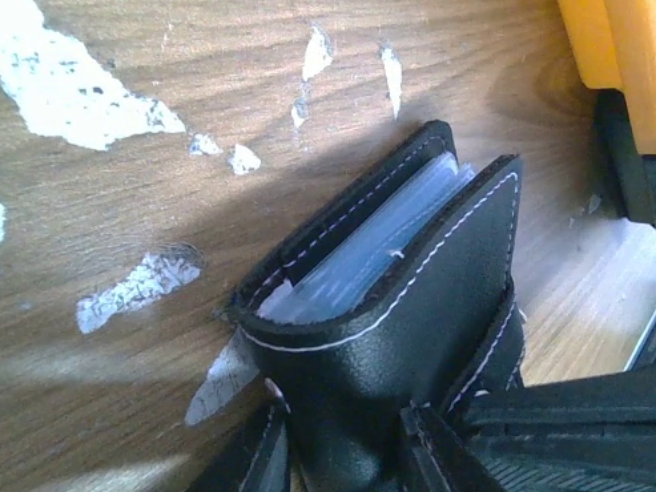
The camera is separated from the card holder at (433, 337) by 0.09 m.
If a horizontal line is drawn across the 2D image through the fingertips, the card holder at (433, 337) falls above it.
